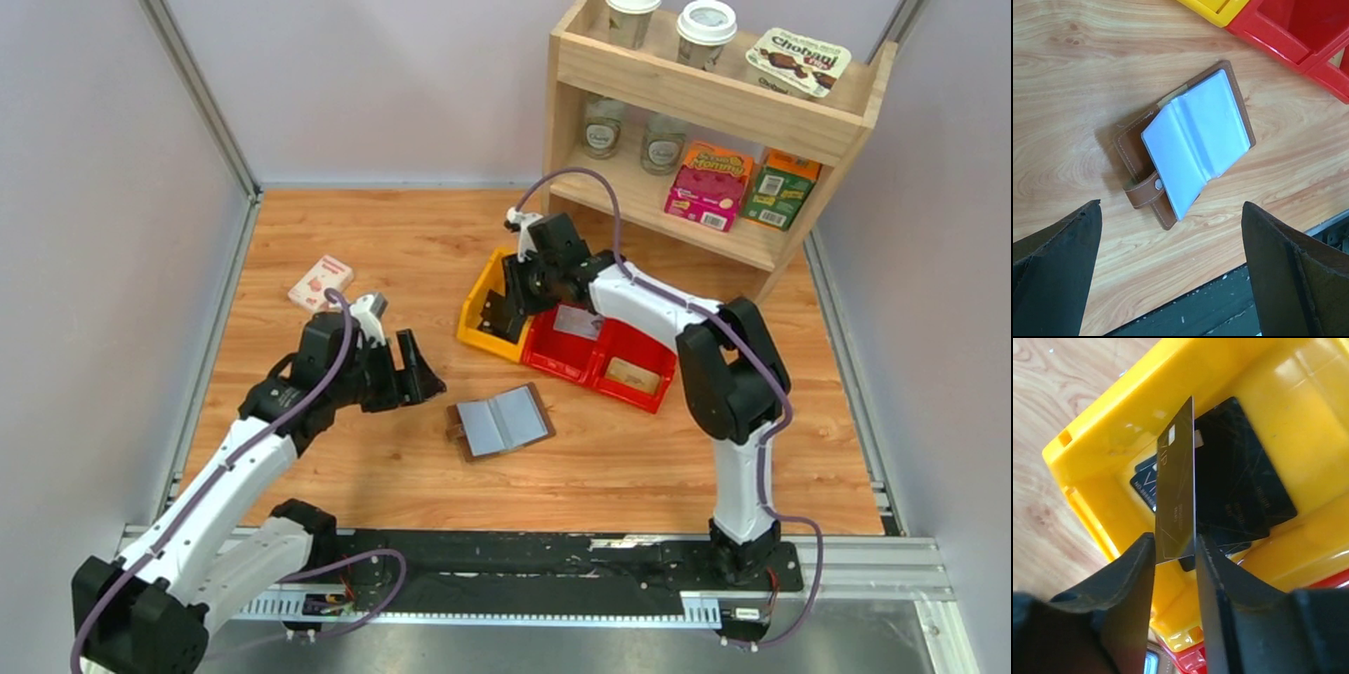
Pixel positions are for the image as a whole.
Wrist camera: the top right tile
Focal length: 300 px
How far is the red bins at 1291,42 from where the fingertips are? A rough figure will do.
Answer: I'd put it at 25 cm.
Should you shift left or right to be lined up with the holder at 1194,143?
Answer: right
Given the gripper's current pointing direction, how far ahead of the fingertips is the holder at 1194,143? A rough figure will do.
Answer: I'd say 13 cm.
